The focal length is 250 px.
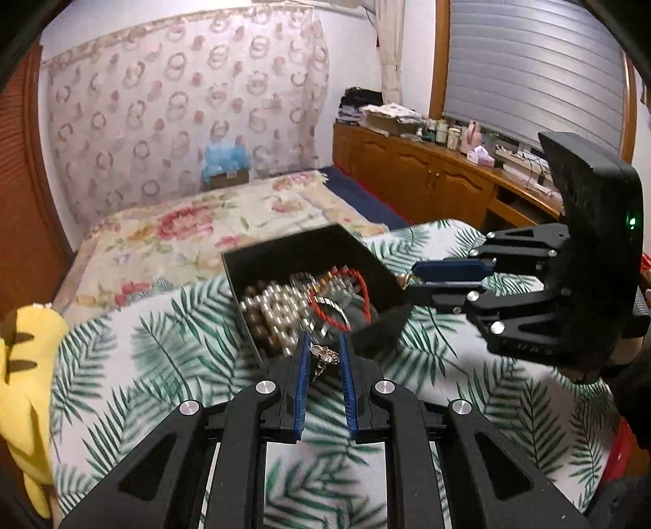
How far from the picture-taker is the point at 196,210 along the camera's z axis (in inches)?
39.83

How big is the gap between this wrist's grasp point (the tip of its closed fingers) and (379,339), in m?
0.082

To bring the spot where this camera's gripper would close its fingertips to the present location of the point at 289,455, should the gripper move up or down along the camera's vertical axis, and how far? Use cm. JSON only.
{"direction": "down", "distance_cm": 9.2}

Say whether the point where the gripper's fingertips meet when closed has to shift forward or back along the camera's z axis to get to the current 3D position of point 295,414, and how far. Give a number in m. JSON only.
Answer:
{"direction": "back", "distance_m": 0.063}

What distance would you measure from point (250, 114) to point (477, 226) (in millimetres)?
1775

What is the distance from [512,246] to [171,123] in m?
2.027

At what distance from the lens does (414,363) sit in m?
0.205

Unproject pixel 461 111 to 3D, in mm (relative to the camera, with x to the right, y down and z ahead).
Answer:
(1010, -1229, 1348)

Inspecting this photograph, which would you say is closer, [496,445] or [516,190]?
[496,445]

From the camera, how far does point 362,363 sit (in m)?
0.092

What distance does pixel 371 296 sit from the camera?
240mm

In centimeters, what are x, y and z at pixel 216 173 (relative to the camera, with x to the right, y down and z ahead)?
(-79.5, -75.6, 160.1)

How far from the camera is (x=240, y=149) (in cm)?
169.8

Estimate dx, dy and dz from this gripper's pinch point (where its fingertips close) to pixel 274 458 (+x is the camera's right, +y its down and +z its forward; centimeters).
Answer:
(-3.5, 9.4, 1.0)

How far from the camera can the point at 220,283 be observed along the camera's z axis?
0.870 feet

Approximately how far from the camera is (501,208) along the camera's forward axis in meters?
1.010

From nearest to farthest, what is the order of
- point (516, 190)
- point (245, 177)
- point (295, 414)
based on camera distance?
point (295, 414) < point (516, 190) < point (245, 177)

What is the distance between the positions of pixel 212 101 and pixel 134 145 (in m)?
0.669

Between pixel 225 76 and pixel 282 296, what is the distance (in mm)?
1972

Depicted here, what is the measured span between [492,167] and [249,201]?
1.368 metres

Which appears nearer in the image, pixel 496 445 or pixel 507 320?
pixel 496 445

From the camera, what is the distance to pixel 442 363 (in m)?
0.205

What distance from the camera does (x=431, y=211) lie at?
4.654 ft

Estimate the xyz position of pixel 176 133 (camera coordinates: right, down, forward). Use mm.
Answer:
(-1091, -1054, 1378)

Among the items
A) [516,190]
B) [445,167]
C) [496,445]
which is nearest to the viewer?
[496,445]

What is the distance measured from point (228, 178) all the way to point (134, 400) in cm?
173.5

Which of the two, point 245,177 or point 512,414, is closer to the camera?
point 512,414
